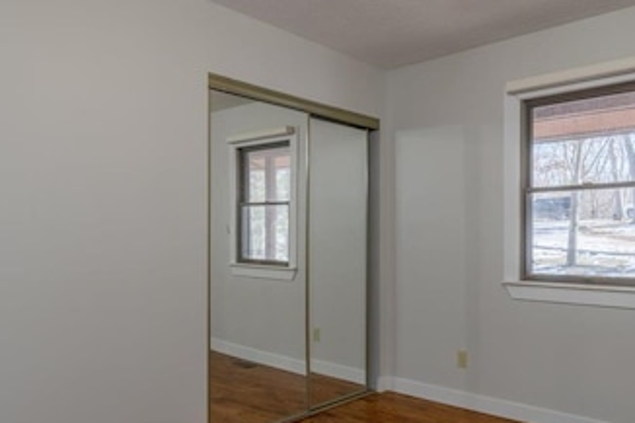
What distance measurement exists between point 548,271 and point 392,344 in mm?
1360

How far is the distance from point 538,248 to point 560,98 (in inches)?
38.1

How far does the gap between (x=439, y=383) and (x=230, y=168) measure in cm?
211

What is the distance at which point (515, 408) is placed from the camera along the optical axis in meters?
3.40

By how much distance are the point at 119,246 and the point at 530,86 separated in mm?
2596

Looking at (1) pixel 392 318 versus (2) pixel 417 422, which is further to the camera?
(1) pixel 392 318

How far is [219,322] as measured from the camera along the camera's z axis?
3.27m

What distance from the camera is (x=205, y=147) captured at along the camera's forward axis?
311cm

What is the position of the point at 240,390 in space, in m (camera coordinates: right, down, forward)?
(-0.48, 1.15, 3.47)

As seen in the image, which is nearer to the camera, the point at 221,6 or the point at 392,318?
the point at 221,6

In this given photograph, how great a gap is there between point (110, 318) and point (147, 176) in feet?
2.39

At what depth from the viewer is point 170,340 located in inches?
116

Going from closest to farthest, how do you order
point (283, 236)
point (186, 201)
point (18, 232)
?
point (18, 232), point (186, 201), point (283, 236)

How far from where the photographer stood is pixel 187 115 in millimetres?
3040

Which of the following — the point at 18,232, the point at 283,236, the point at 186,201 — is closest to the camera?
the point at 18,232

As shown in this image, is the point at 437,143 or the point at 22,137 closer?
the point at 22,137

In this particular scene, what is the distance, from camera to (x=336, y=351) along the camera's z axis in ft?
13.0

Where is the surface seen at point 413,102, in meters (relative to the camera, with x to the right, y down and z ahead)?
(0.75, -0.83, 4.12)

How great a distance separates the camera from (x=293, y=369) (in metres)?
3.69

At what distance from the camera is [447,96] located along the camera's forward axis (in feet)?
12.8

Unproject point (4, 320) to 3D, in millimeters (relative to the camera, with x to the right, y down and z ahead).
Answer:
(-1304, 465, 2399)

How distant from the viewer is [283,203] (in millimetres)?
3645

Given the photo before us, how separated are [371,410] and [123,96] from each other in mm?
2528
